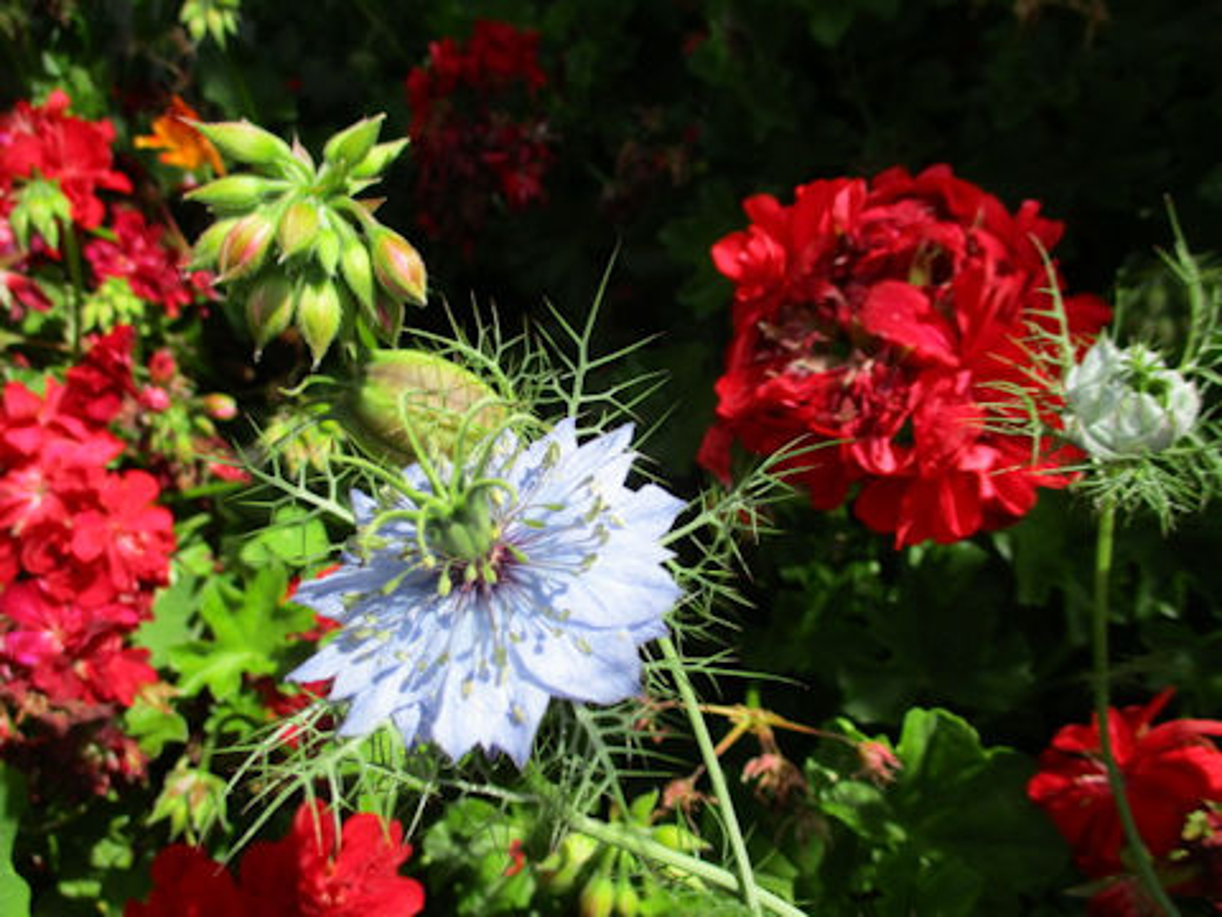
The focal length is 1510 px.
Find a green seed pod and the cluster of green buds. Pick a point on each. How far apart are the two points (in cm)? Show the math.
Green seed pod: at (418, 406), depth ~ 19.6 cm
Cluster of green buds: at (309, 238), depth ~ 18.2 cm
Gap across the image ~ 2.3 cm
Depth gap = 19.6 - 18.2 = 1.4 cm
Straight-line distance = sqrt(gap across the image**2 + depth gap**2) = sqrt(2.3**2 + 1.4**2) = 2.7 cm
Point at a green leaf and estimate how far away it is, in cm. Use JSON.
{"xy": [971, 803], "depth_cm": 26.1}
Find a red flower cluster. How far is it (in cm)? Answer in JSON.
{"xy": [894, 350], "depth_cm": 24.5}
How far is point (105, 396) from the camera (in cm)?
31.9
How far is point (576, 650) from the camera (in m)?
0.187
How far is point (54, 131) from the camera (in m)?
0.340
